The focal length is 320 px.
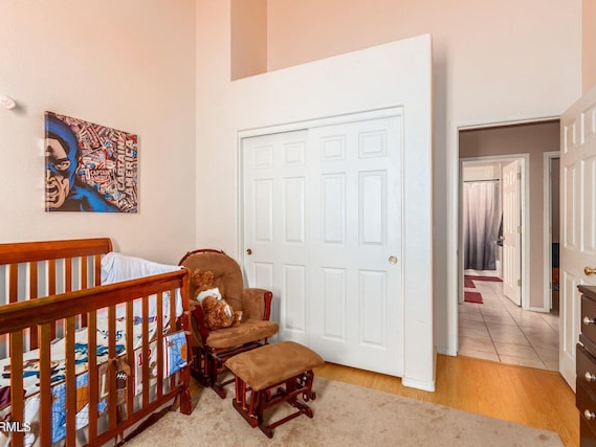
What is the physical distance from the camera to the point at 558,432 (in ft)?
5.93

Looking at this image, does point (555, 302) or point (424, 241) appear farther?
point (555, 302)

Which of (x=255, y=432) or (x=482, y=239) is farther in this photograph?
(x=482, y=239)

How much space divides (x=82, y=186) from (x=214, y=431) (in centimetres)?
182

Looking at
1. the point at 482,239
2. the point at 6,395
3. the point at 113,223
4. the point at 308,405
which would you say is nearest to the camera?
the point at 6,395

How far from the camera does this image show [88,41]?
2246mm

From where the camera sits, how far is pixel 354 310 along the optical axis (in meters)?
2.56

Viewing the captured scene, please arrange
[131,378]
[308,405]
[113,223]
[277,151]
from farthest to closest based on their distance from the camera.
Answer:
1. [277,151]
2. [113,223]
3. [308,405]
4. [131,378]

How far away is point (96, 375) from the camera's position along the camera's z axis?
1.43 m

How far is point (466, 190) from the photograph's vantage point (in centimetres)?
757

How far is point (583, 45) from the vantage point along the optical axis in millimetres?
2480

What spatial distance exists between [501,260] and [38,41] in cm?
685

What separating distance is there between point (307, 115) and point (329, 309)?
1648mm

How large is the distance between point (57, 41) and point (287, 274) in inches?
93.9

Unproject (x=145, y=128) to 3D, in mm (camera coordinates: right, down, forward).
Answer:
(-1310, -815, 2680)

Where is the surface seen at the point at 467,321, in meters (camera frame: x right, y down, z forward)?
(2.02, 1.17, 3.82)

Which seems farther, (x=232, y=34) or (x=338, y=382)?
(x=232, y=34)

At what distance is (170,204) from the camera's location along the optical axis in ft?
9.62

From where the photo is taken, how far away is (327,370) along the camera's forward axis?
8.43ft

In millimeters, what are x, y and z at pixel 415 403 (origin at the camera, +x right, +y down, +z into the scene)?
(760, 1171, 2078)

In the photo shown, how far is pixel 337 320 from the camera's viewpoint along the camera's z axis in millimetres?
2629

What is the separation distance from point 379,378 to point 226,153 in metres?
2.37

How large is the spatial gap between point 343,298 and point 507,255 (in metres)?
3.74
